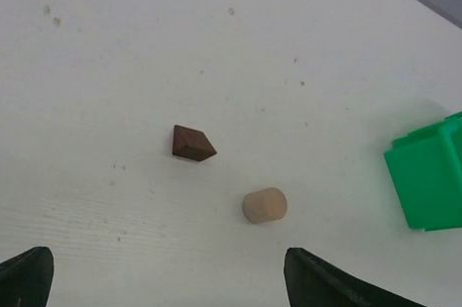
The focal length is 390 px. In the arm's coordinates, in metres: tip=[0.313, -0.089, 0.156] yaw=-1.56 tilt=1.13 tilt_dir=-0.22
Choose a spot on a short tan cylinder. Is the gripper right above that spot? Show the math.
Short tan cylinder: pixel (264, 205)
Going straight down, the gripper lands at: (80, 287)
Error right in the image ~ 0.148 m
Error up in the image ~ 0.073 m
Image right, in the arm's axes = (cos(yaw), sin(yaw)) = (cos(-1.56), sin(-1.56)) = (0.011, -1.000)
Image up, in the arm's axes = (-sin(yaw), cos(yaw)) = (1.000, 0.011)
Move = error right * image right + error up * image up = 0.148 * (0.011, -1.000) + 0.073 * (1.000, 0.011) = (0.075, -0.147) m
New position = tip + move = (0.313, -0.089) + (0.075, -0.147) = (0.388, -0.236) m
Distance to move = sqrt(0.075**2 + (-0.147)**2) = 0.165 m
Lined up (within 0.02 m)? 0.165 >= 0.02, so no
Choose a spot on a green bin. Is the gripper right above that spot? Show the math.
Green bin: pixel (442, 167)
Going straight down, the gripper lands at: (80, 287)
Error right in the image ~ 0.365 m
Error up in the image ~ 0.132 m
Image right, in the arm's axes = (cos(yaw), sin(yaw)) = (cos(-1.56), sin(-1.56)) = (0.011, -1.000)
Image up, in the arm's axes = (-sin(yaw), cos(yaw)) = (1.000, 0.011)
Move = error right * image right + error up * image up = 0.365 * (0.011, -1.000) + 0.132 * (1.000, 0.011) = (0.136, -0.364) m
New position = tip + move = (0.313, -0.089) + (0.136, -0.364) = (0.449, -0.453) m
Distance to move = sqrt(0.136**2 + (-0.364)**2) = 0.389 m
Lined up (within 0.02 m)? 0.389 >= 0.02, so no
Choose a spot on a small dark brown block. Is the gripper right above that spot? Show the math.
Small dark brown block: pixel (191, 144)
Going straight down, the gripper lands at: (80, 287)
Error right in the image ~ 0.080 m
Error up in the image ~ 0.120 m
Image right, in the arm's axes = (cos(yaw), sin(yaw)) = (cos(-1.56), sin(-1.56)) = (0.011, -1.000)
Image up, in the arm's axes = (-sin(yaw), cos(yaw)) = (1.000, 0.011)
Move = error right * image right + error up * image up = 0.080 * (0.011, -1.000) + 0.120 * (1.000, 0.011) = (0.121, -0.079) m
New position = tip + move = (0.313, -0.089) + (0.121, -0.079) = (0.434, -0.168) m
Distance to move = sqrt(0.121**2 + (-0.079)**2) = 0.145 m
Lined up (within 0.02 m)? 0.145 >= 0.02, so no
